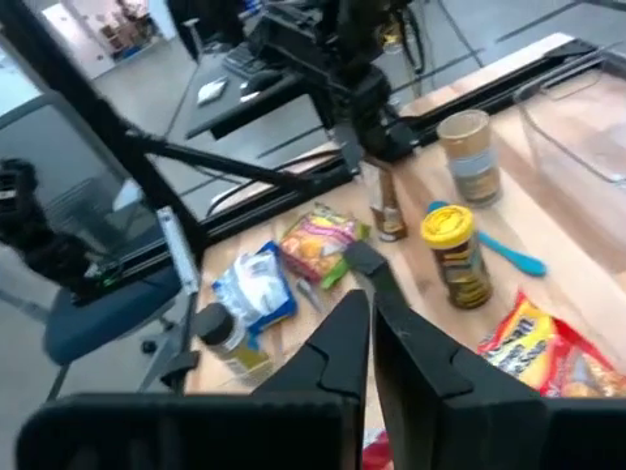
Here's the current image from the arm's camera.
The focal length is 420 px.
Operator: Please compare the red noodle packet seen at (553, 353) and the yellow-capped bottle seen at (455, 253) and say which is nearer to the camera. Answer in a sentence.
Robot: Pretty sure it's the red noodle packet.
Operator: I need to know which is nearer the camera, point (34, 120) or point (161, 42). Answer in a sentence.
Robot: Point (34, 120) is closer to the camera.
Operator: does the camera sit more than 2 ft from point (625, 384)
Robot: no
Operator: Does point (232, 253) fall at a range of less than 6 ft from the camera?
Robot: yes
Operator: How far back from the lens is point (240, 71)? In feet, please. Roughly is fine. Tell me briefly.
Robot: Estimated at 4 ft.
Operator: Compared with point (116, 311), is point (545, 29) farther from the camera?
Robot: yes
Operator: Let me check the distance from point (34, 120) to point (232, 253). In feet, please. Roughly is fine. Answer in a sentence.
Robot: They're about 4 ft apart.
